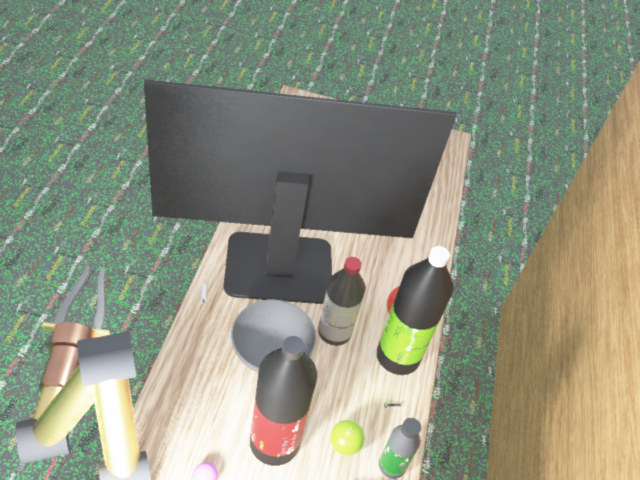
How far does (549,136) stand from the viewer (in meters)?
2.98

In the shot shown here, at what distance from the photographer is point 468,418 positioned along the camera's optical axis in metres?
2.06

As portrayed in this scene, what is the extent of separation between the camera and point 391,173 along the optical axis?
127.0 cm

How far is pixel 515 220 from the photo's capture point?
103.20 inches

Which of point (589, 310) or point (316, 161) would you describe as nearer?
point (316, 161)

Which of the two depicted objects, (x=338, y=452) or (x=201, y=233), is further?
(x=201, y=233)

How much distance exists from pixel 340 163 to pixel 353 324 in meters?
0.31

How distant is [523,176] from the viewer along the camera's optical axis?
278.7 cm

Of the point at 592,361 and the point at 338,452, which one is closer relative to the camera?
the point at 338,452

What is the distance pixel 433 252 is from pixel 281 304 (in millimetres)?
349

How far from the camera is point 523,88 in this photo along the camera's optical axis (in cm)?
317.6

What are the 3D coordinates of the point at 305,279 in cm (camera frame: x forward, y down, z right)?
(145.8, 8.1, -3.0)

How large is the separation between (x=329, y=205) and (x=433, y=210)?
1.322ft

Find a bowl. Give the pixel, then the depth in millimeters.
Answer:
[269, 330], 1371 millimeters

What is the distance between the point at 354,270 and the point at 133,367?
457 mm

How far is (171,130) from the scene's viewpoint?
3.914 ft

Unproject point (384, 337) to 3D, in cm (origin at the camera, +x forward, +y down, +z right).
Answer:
(131.6, 18.0, 11.9)

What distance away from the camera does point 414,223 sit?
1.37 meters
